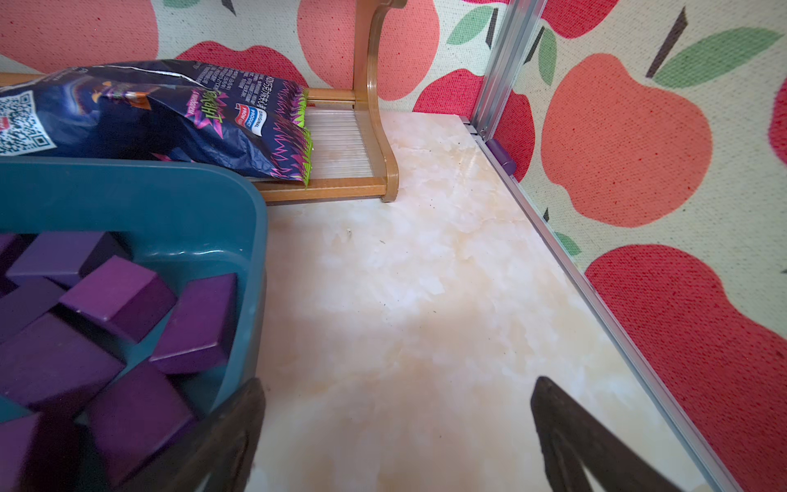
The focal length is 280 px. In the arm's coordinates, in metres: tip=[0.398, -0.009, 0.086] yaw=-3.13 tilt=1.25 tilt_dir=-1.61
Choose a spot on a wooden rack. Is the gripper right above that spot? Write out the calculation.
Wooden rack: at (378, 185)
Where the gripper would land: (375, 441)
Offset right in the picture ≈ -0.012 m
Offset up in the picture ≈ 0.170 m
Picture right, in the arm's axes = (cos(yaw), sin(yaw)) = (cos(-3.13), sin(-3.13)) = (-1.000, -0.012)
Picture up, in the arm's axes = (-sin(yaw), cos(yaw)) = (0.012, -1.000)
Move = offset right * picture right + offset up * picture up = -0.012 * (-1.000, -0.012) + 0.170 * (0.012, -1.000) = (0.014, -0.170) m
New position = tip + move = (0.398, -0.009) + (0.014, -0.170) = (0.412, -0.179) m
Distance to move = sqrt(0.014^2 + (-0.170)^2) = 0.171 m
Lined up (within 0.02 m)? 0.171 >= 0.02, so no
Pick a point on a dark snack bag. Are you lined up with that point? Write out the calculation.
Dark snack bag: at (170, 110)
Where the gripper would land: (375, 441)
Offset right in the picture ≈ -0.147 m
Offset up in the picture ≈ 0.141 m
Picture right, in the arm's axes = (cos(yaw), sin(yaw)) = (cos(-3.13), sin(-3.13)) = (-1.000, -0.012)
Picture up, in the arm's axes = (-sin(yaw), cos(yaw)) = (0.012, -1.000)
Move = offset right * picture right + offset up * picture up = -0.147 * (-1.000, -0.012) + 0.141 * (0.012, -1.000) = (0.149, -0.139) m
New position = tip + move = (0.398, -0.009) + (0.149, -0.139) = (0.547, -0.148) m
Distance to move = sqrt(0.149^2 + (-0.139)^2) = 0.204 m
Lined up (within 0.02 m)? 0.204 >= 0.02, so no
